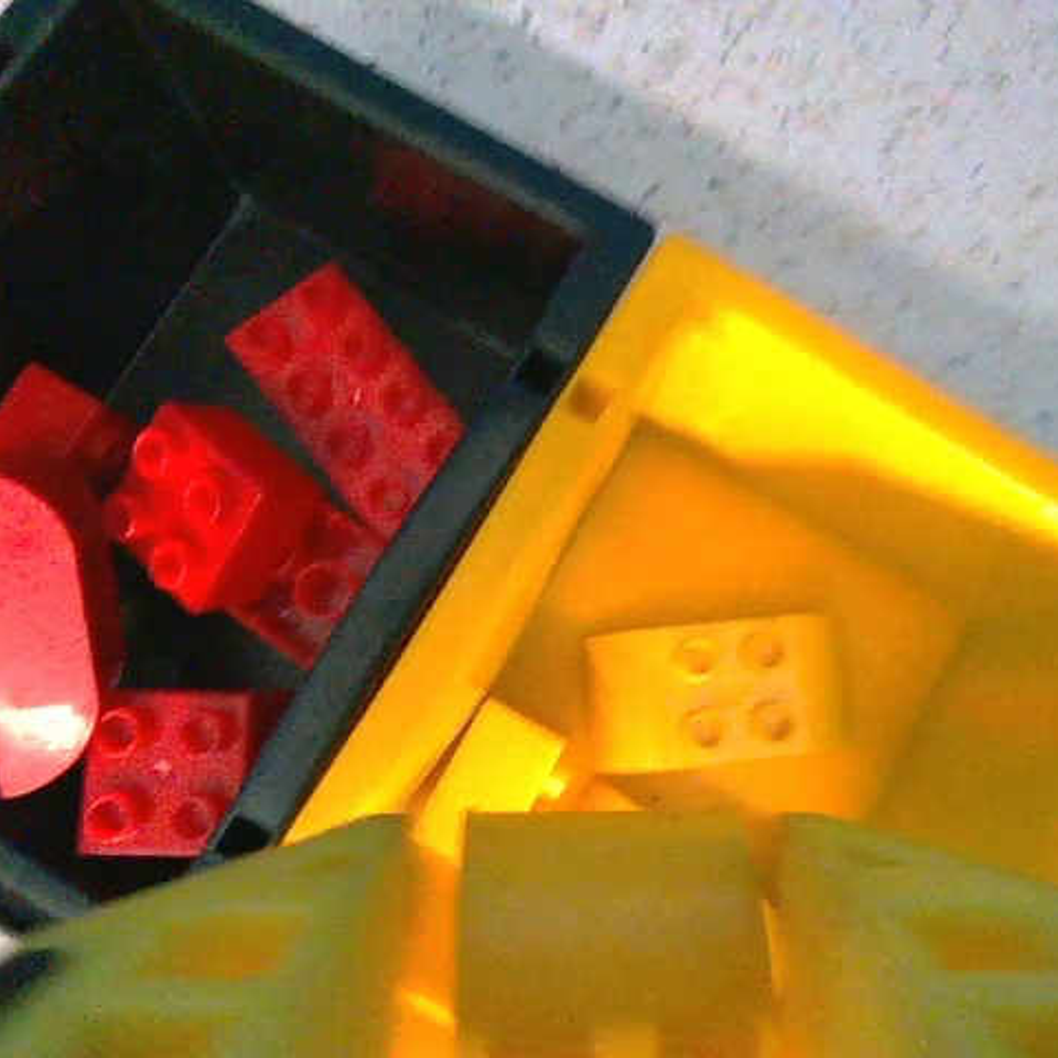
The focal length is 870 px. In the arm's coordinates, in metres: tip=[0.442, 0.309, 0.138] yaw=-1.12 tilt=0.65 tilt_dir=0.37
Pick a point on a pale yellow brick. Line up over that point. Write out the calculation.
Pale yellow brick: at (611, 926)
Spot straight below the gripper: (593, 858)
Gap right in the image ≈ 0.001 m
Gap up in the image ≈ -0.005 m
Image right, in the arm's axes = (cos(yaw), sin(yaw)) = (cos(-1.12), sin(-1.12)) = (0.436, -0.900)
Image up, in the arm's axes = (-sin(yaw), cos(yaw)) = (0.900, 0.436)
Move = gap right · image right + gap up · image up = 0.001 · (0.436, -0.900) + (-0.005) · (0.900, 0.436) = (-0.004, -0.003) m
Target = tip + move = (0.442, 0.309) + (-0.004, -0.003) = (0.438, 0.306) m
Distance to move = √((-0.004)² + (-0.003)²) = 0.005 m
Lined up before moving (within 0.02 m)? 0.005 < 0.02, so yes
